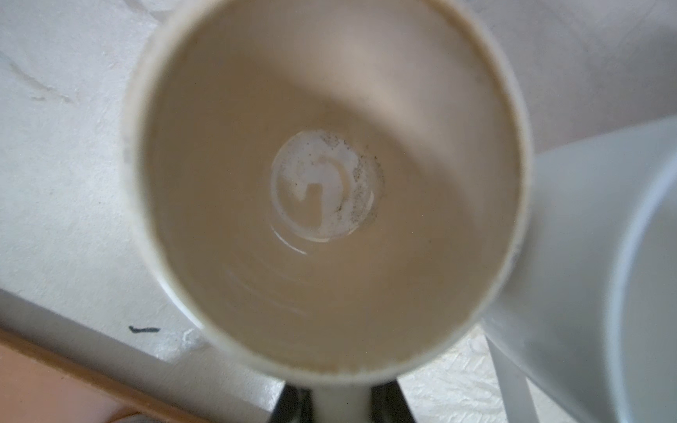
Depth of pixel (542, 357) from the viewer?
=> About 0.063 metres.
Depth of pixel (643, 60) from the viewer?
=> About 0.150 metres.
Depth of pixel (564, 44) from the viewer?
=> About 0.148 metres.
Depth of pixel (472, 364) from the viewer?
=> About 0.151 metres.
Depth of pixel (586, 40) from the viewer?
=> About 0.148 metres.
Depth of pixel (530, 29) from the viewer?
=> About 0.146 metres.
